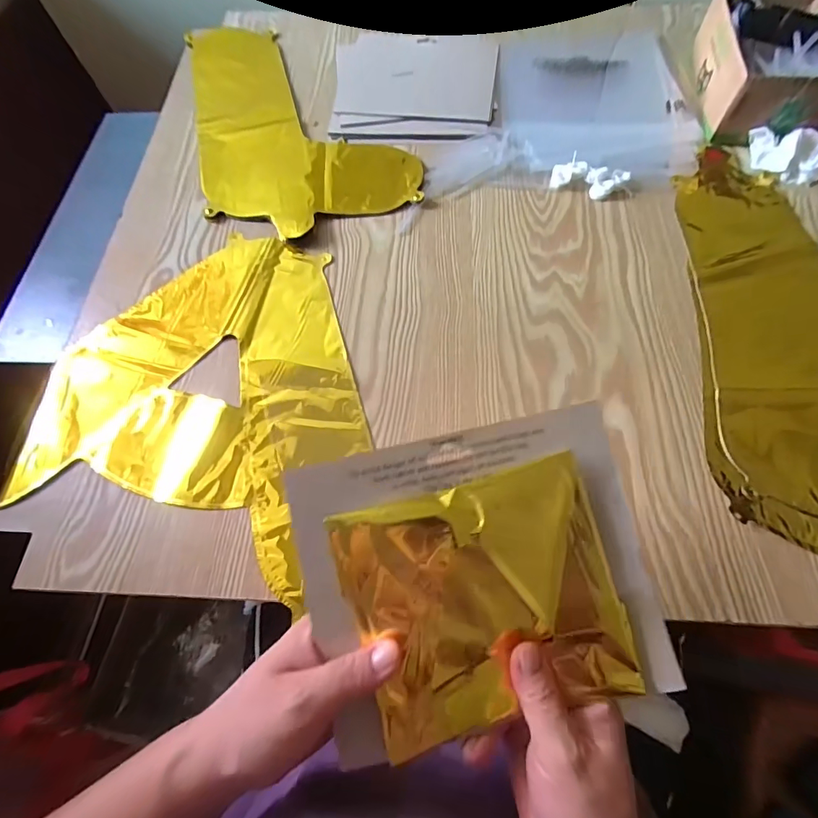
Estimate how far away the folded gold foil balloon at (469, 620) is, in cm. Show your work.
Edge pixels: (361, 637), (608, 566)
Actual size ≈ 14.4 cm
Apparent size = √((608 - 361)² + (637 - 566)²) = 257 px
Focal length ≈ 440 px
Depth = focal length · actual size / apparent size = 440 · 14.4 / 257 = 24.7 cm
